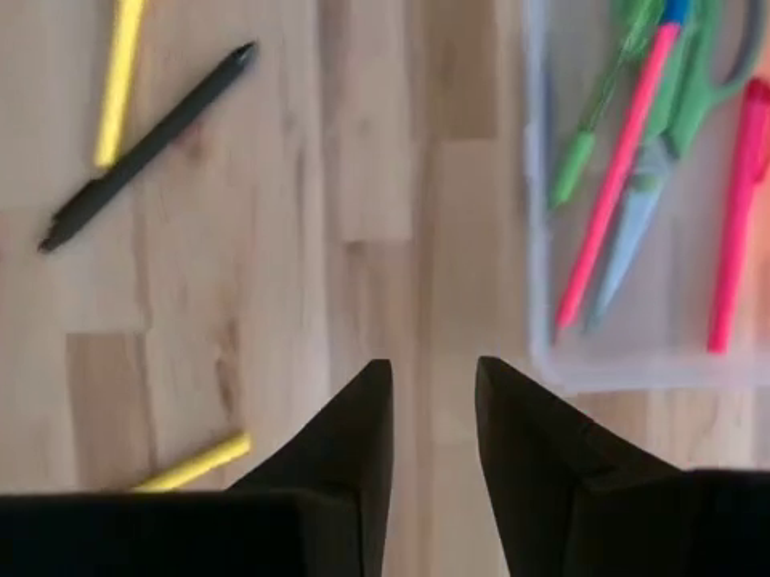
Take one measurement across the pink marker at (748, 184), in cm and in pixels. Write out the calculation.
Real span ≈ 13.1 cm
Opposite edges: (720, 353), (766, 82)
Span in the image = √((766 - 720)² + (353 - 82)²) = 275 px
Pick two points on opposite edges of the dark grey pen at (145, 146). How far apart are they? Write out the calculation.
Real span ≈ 14.5 cm
Opposite edges: (39, 249), (254, 42)
Span in the image = √((254 - 39)² + (249 - 42)²) = 298 px
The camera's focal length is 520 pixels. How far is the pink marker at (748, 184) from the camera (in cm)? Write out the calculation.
Distance = focal length × real span / span in the image = 520 × 13.1 / 275 = 24.8 cm
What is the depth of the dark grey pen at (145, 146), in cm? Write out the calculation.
Distance = focal length × real span / span in the image = 520 × 14.5 / 298 = 25.3 cm
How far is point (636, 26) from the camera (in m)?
0.23
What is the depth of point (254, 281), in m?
0.26
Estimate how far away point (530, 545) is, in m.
0.07
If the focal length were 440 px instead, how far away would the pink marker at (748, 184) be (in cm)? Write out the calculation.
Distance = focal length × real span / span in the image = 440 × 13.1 / 275 = 21.0 cm
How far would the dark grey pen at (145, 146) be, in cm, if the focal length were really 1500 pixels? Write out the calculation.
Distance = focal length × real span / span in the image = 1500 × 14.5 / 298 = 73.0 cm
